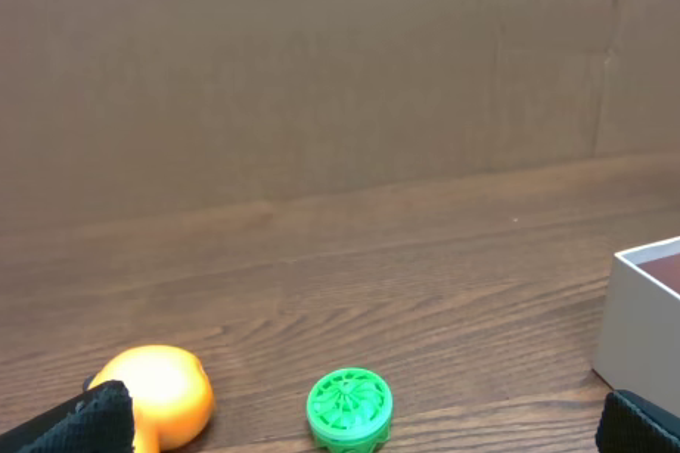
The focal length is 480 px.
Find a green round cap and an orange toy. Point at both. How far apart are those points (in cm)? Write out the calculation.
Green round cap: pixel (348, 397), depth ≈ 28.4 cm
Orange toy: pixel (158, 369), depth ≈ 27.2 cm
Difference across the image ≈ 11.0 cm
Depth difference = 28.4 - 27.2 = 1.2 cm
Straight-line distance = √(difference across the image² + depth difference²) = √(11.0² + 1.2²) = 11.1 cm
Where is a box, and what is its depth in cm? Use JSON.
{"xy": [673, 357], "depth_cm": 24.8}
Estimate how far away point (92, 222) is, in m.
0.582
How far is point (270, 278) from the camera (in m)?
0.447
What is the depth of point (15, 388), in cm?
34.7
